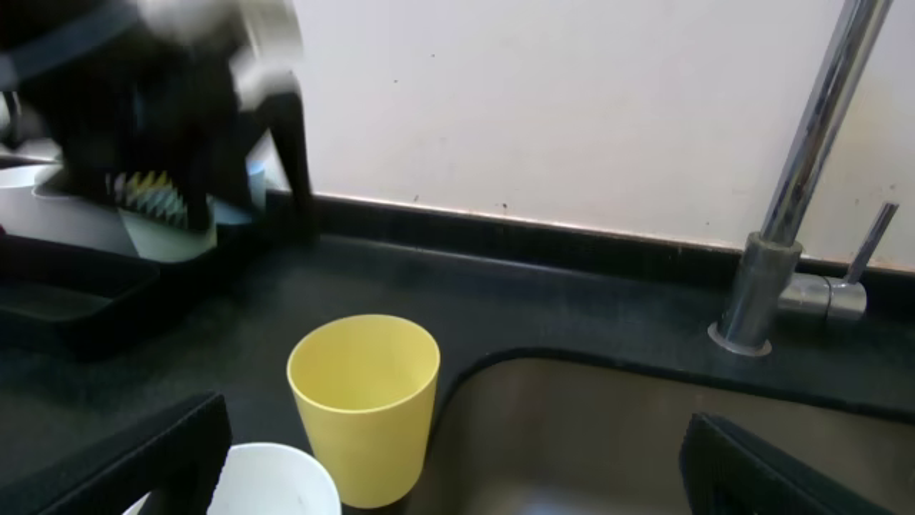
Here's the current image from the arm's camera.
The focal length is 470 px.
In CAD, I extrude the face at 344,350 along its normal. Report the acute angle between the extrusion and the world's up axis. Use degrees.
75
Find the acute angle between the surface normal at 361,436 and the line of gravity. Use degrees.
86
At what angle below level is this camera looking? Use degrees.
28
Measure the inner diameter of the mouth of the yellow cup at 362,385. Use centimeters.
6.6
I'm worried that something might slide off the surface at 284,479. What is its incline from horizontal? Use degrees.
76
